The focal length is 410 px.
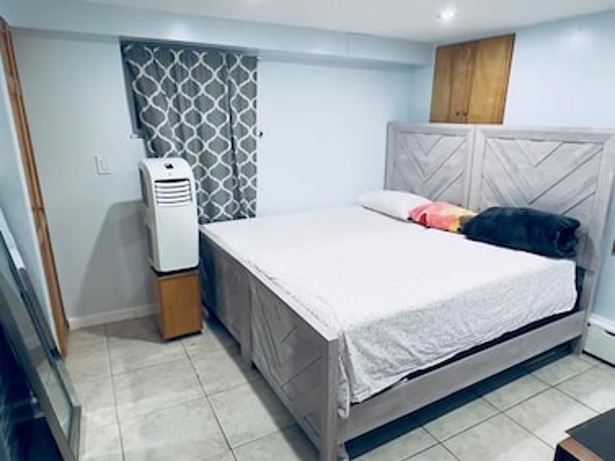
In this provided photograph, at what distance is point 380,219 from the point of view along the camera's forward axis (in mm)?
3407

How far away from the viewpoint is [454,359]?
2050mm

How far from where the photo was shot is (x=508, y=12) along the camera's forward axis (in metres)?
2.54

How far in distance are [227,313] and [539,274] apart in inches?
77.6

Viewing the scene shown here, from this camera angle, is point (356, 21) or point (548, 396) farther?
point (356, 21)

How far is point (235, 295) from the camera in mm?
2606

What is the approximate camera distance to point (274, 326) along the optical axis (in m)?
2.09

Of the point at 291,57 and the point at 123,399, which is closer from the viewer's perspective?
the point at 123,399

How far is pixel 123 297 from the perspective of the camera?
10.5 feet

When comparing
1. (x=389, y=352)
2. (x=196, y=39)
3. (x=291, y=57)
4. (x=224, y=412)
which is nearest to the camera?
(x=389, y=352)

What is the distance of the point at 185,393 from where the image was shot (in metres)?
2.35

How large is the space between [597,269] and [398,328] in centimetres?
162

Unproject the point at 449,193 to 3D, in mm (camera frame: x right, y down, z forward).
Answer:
(1215, -311, 3421)

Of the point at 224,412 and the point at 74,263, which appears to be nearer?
the point at 224,412

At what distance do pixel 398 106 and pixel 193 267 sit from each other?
8.37 feet

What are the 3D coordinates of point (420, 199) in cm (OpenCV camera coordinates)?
(98, -26, 347)

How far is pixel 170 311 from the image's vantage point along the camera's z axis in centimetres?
281

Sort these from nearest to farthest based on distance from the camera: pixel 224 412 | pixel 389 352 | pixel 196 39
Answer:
pixel 389 352 → pixel 224 412 → pixel 196 39

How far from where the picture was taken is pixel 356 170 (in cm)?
394

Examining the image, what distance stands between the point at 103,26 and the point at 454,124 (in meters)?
2.68

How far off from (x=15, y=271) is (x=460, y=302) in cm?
214

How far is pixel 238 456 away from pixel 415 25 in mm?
2966

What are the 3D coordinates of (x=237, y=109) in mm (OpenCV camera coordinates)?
(-523, -912, 3172)
